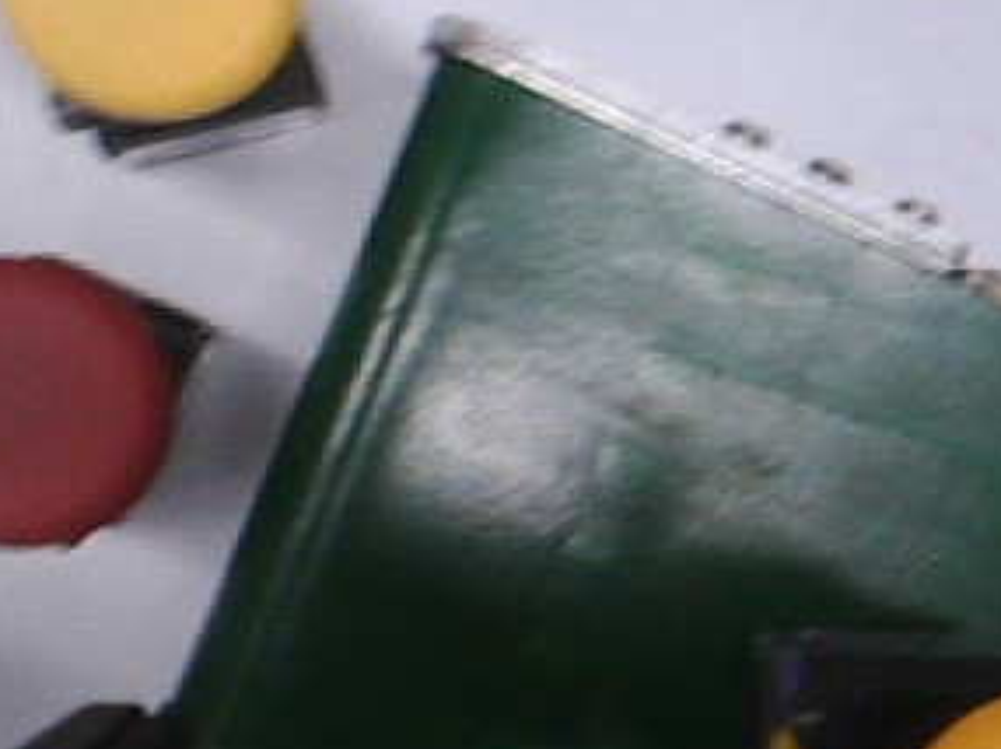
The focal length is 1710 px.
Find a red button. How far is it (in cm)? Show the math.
Pixel: (15, 379)
Endpoints: (14, 260), (14, 544)
Size in the image = 544 - 260 = 284 px
Actual size ≈ 3.6 cm
Depth = focal length · actual size / size in the image = 1710 · 3.6 / 284 = 21.7 cm
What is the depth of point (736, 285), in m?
0.244
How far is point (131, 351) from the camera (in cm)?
22.2
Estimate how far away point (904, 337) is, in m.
0.250
